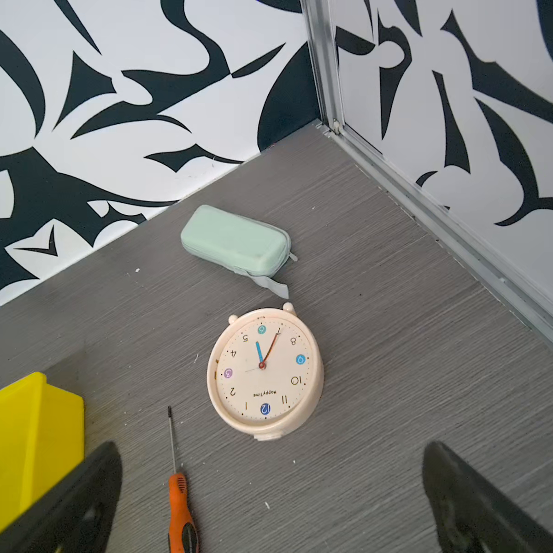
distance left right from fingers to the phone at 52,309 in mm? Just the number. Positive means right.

Not in view.

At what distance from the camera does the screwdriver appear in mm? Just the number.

298

